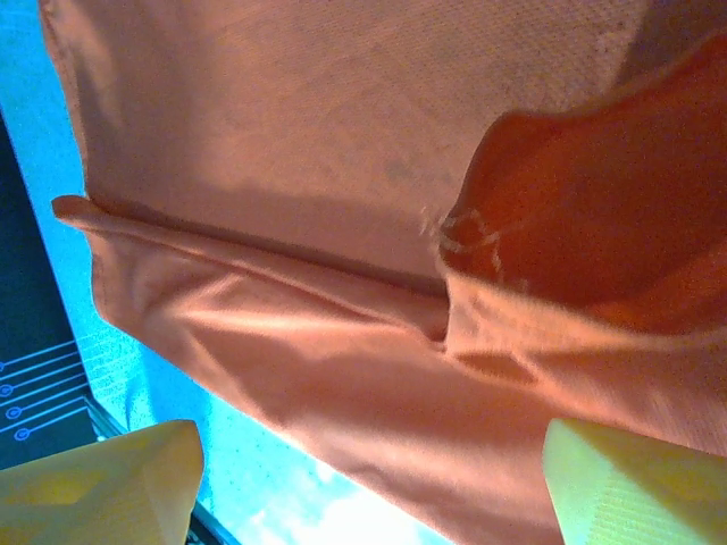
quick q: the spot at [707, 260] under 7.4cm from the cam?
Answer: no
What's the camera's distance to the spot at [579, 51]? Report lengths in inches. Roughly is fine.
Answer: 4in
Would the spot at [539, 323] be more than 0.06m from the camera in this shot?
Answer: yes
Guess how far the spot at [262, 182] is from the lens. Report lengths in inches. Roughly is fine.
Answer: 8in
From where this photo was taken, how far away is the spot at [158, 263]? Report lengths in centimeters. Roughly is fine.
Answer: 28cm
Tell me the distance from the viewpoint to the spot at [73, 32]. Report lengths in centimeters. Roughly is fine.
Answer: 31cm
